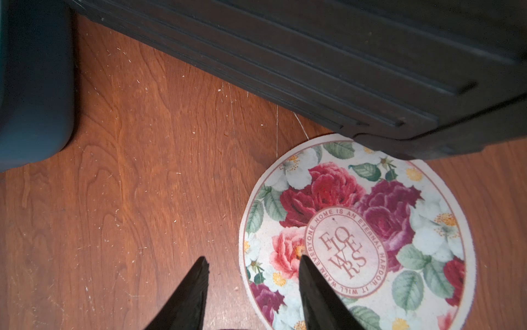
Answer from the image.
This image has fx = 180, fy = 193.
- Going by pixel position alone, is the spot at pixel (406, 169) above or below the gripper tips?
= above
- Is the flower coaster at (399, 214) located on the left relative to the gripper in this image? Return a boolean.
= false
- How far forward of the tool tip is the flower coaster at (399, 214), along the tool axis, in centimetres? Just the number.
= 5.5
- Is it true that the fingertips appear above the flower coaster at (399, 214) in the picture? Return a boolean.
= false
